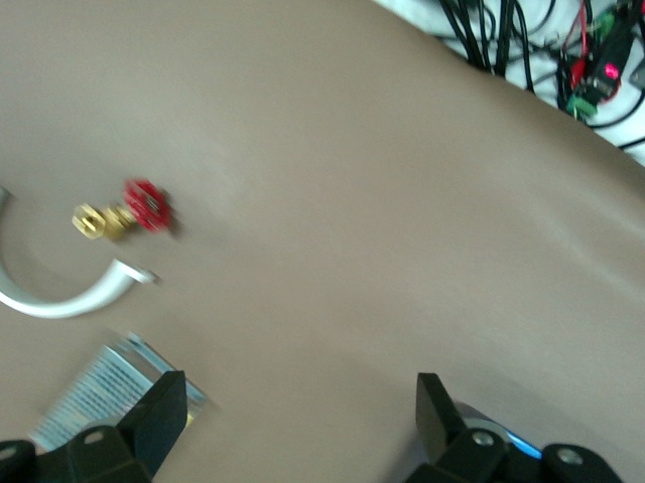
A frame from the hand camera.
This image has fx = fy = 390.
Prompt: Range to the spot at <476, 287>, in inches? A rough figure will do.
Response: 16 inches

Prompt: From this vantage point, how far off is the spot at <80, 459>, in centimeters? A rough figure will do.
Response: 9 centimeters

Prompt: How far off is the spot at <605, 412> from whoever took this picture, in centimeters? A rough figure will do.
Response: 39 centimeters

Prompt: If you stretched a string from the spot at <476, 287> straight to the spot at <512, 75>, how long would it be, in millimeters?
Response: 219 millimeters

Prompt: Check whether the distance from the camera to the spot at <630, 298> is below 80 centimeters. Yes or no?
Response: yes

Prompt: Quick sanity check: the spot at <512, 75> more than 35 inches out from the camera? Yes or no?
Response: no

